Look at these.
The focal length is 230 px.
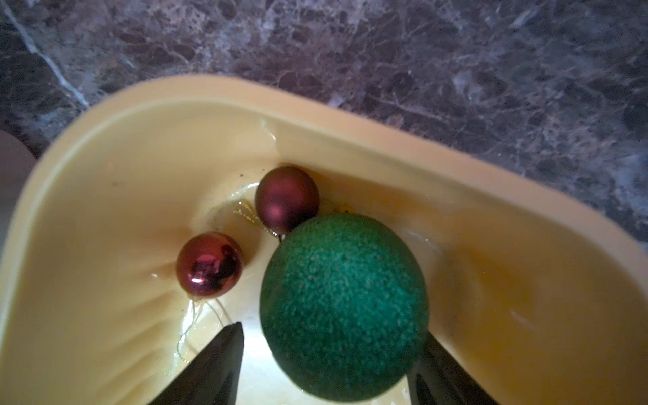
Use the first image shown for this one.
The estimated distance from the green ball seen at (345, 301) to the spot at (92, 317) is 0.09 m.
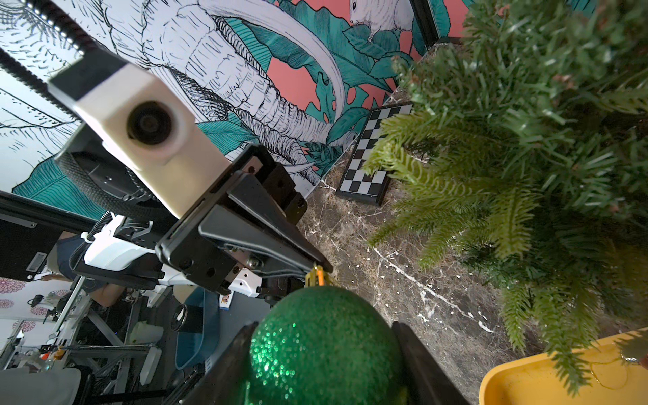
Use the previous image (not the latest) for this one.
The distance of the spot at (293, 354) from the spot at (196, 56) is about 0.14 m.
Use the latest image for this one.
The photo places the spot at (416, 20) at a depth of 0.68 m.
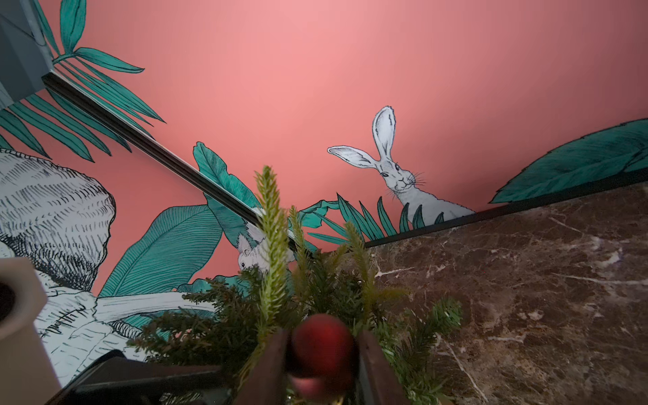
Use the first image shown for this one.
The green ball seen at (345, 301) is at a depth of 0.07 m.
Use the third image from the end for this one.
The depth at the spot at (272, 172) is 0.10 m.
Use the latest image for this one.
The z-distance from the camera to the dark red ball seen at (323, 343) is 0.08 m.
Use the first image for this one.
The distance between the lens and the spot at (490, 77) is 0.11 m.
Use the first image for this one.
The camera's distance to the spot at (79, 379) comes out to 0.08 m.
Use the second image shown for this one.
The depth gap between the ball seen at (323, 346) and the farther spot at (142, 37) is 0.40 m.
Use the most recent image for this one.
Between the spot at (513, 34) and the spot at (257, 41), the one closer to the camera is the spot at (513, 34).
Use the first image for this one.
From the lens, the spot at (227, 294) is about 0.12 m away.
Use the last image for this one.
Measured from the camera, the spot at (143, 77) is 0.54 m away.
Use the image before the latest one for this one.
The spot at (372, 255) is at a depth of 0.54 m.
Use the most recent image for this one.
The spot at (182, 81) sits 0.51 m from the camera.
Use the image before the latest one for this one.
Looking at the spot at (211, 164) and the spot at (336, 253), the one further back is the spot at (336, 253).
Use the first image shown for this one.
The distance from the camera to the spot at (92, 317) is 0.08 m.
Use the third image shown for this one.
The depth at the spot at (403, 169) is 0.48 m.
